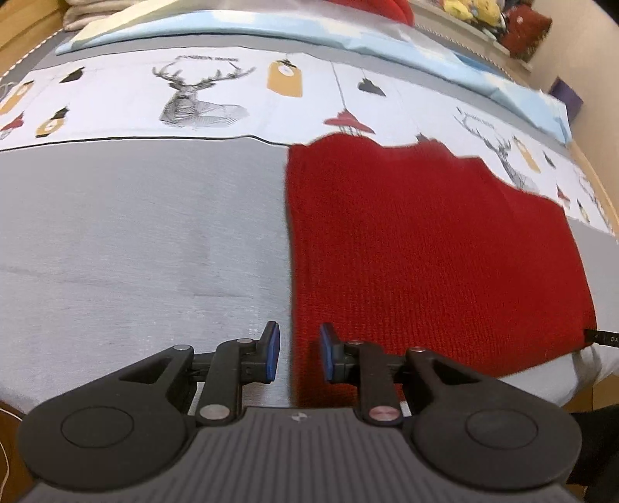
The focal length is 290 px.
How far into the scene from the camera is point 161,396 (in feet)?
0.21

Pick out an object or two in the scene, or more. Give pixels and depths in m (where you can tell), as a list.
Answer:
- red knit garment [425, 247]
- pale blue folded cloth [270, 28]: 0.503 m
- grey bedspread [135, 240]: 0.233 m

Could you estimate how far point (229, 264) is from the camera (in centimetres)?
24.0

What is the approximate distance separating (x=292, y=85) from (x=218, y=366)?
1.453ft

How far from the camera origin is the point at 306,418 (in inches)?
2.38

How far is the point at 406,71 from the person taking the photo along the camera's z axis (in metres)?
0.55

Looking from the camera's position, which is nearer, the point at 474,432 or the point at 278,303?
the point at 474,432

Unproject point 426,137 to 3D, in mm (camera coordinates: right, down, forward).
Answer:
(203, -200, 409)

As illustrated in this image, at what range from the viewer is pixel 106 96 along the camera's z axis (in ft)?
1.06

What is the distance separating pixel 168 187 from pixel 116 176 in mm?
70

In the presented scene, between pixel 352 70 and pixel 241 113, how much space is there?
11.49 inches

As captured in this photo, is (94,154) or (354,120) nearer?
(94,154)

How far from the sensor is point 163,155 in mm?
285

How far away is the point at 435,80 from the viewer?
22.54 inches

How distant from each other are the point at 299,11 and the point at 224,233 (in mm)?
721

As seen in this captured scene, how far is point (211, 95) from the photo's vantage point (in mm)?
353

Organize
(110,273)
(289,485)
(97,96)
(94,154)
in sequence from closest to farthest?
1. (289,485)
2. (110,273)
3. (94,154)
4. (97,96)

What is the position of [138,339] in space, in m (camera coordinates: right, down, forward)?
(-0.127, 0.062, 0.195)
